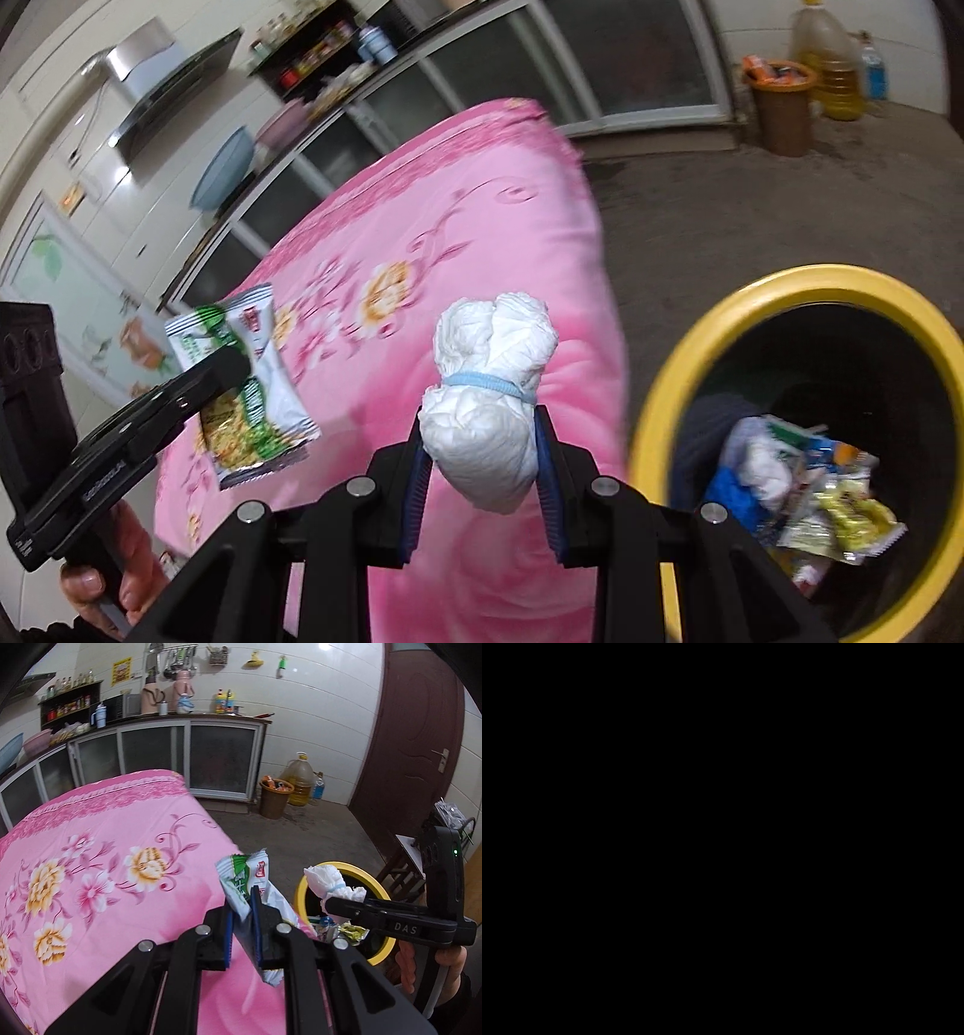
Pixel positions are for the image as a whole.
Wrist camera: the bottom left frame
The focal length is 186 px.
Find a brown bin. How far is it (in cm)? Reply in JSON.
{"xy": [274, 797], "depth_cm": 132.9}
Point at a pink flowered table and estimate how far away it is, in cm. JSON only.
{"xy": [99, 854], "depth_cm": 28.4}
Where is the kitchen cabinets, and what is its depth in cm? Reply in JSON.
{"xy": [211, 761], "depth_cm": 118.6}
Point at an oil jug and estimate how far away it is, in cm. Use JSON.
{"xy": [298, 778], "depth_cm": 156.3}
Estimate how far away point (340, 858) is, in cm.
120.8
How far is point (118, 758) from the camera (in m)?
1.114
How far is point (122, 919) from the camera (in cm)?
20.8
